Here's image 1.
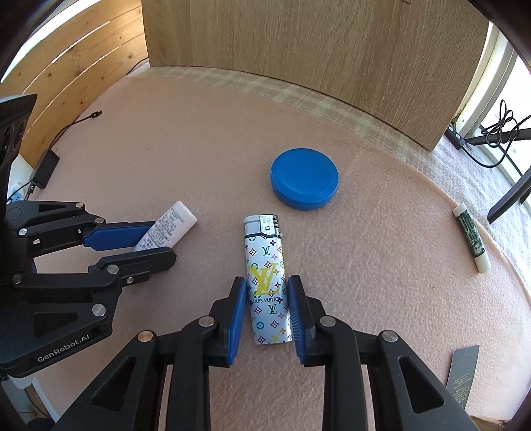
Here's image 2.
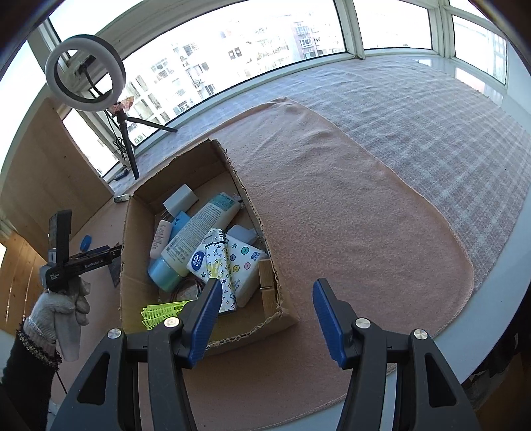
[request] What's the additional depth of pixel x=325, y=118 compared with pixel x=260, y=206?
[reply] About 1.9 inches.
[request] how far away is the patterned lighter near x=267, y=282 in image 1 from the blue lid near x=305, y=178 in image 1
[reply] roughly 3.0 inches
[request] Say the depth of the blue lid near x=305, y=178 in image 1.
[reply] Depth: 5.5 inches.
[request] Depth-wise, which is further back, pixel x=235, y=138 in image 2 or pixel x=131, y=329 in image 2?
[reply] Pixel x=235, y=138 in image 2 sits farther back.
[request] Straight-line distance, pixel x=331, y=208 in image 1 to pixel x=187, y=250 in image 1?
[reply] Best guess: 4.3 inches.
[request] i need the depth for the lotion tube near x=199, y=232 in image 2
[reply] 9.1 inches.
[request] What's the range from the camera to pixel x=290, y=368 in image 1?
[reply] It's about 4.2 inches away.
